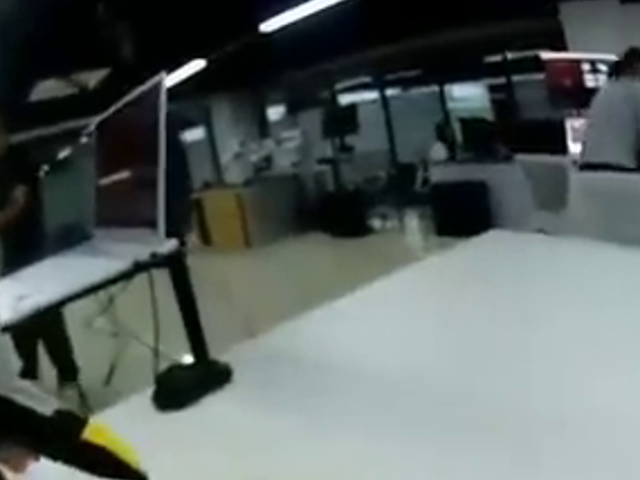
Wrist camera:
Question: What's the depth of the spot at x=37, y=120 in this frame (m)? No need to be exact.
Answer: 4.6 m

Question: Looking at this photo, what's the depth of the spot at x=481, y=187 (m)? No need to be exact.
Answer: 4.2 m

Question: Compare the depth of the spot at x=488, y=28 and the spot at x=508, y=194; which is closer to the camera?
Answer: The spot at x=508, y=194

